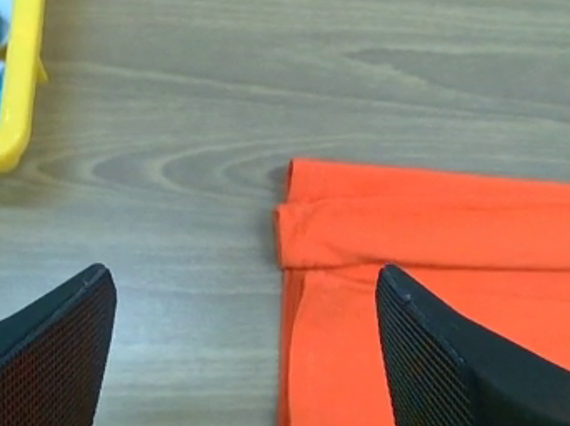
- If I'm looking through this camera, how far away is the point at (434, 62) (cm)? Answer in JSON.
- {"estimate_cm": 39.2}
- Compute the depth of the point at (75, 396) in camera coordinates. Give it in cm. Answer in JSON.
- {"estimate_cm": 11.9}
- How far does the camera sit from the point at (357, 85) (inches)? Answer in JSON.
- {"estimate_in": 14.9}
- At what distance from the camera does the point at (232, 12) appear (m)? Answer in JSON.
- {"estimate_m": 0.375}
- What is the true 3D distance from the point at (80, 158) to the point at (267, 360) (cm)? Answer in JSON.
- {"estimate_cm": 14.2}
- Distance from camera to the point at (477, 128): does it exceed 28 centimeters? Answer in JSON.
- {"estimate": true}
